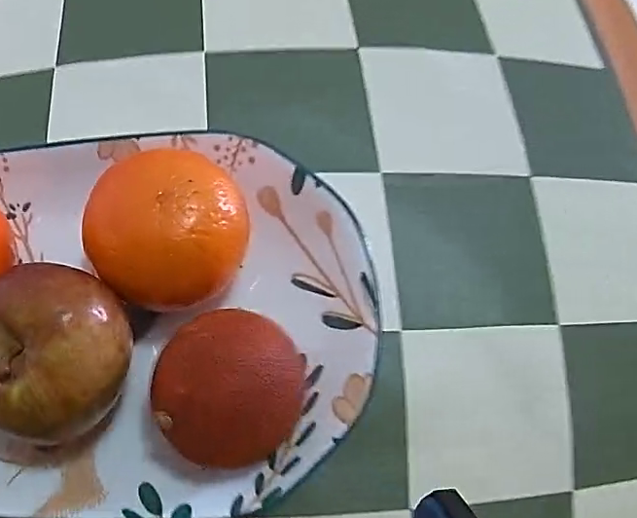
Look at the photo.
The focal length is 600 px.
- How far does point [182, 273] lie from the point of view of this shot?
- 20.6 cm
- What's the depth of point [600, 85] in this frame?
- 32.1 cm
- Tell me the distance from the viewpoint to point [157, 332].
- 23.8 cm
- Looking at this photo, what's the depth of point [143, 113]?
- 28.2 cm
- how far is point [600, 85] from point [182, 273] in real life
- 27.1 cm
- At what distance from the camera does point [474, 371] appear?
- 25.6 cm
- Checking: how far is point [561, 159] from my camera right now?
- 29.9 cm
